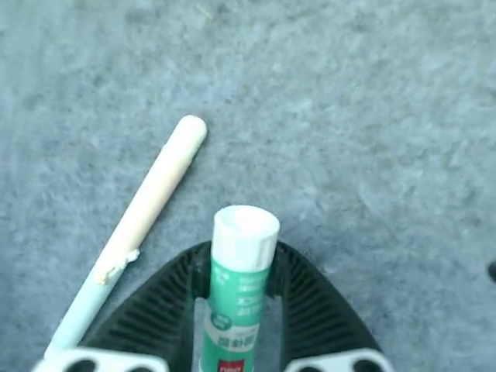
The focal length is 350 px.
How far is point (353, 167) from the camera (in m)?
0.134
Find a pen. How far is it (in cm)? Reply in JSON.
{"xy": [147, 221], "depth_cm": 14.5}
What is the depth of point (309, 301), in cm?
9.5
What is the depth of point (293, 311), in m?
0.092
